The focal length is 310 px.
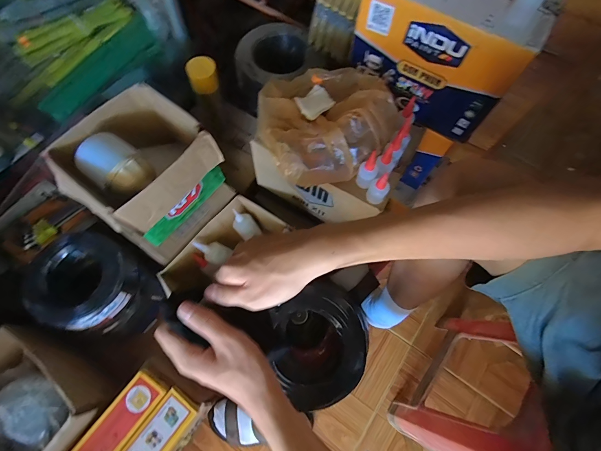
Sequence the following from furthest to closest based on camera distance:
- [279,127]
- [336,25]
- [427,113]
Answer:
1. [336,25]
2. [427,113]
3. [279,127]

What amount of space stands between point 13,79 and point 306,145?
24.69 inches

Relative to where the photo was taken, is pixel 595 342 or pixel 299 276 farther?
pixel 595 342

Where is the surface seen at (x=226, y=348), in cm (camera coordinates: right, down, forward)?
(-7.4, 12.3, 30.7)

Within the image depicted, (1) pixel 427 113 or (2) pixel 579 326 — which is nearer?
(2) pixel 579 326

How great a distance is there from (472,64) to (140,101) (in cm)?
62.0

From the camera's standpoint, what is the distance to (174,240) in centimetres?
68.6

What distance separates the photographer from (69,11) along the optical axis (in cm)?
64.9

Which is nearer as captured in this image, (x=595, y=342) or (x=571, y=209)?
(x=571, y=209)

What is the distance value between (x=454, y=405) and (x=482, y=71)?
0.80 metres

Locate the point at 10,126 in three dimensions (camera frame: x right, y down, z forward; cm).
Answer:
(-57.8, -19.7, 61.3)

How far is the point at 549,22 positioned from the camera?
0.45 meters

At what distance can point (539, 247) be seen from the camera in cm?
27.2

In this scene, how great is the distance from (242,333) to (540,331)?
13.94 inches

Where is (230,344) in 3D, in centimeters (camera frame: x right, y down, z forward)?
(-7.0, 11.9, 30.9)

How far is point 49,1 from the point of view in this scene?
0.65 m

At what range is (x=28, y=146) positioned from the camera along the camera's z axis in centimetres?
62.5

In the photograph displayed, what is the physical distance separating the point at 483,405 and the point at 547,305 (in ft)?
2.14

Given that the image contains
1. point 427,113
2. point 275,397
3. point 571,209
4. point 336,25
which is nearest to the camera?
point 571,209

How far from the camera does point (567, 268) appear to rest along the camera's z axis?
31.8cm

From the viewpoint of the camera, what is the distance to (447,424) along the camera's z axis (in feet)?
1.91

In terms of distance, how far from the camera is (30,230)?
801 mm

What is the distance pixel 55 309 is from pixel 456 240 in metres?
0.82
